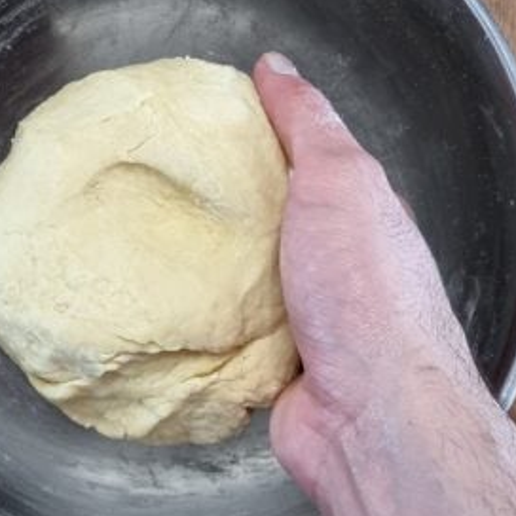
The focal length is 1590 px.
### Next, the distance between the raw dough seen at [139, 253] and the metal mixing bowl seen at [42, 33]. Give it in inches.
~3.9 in.

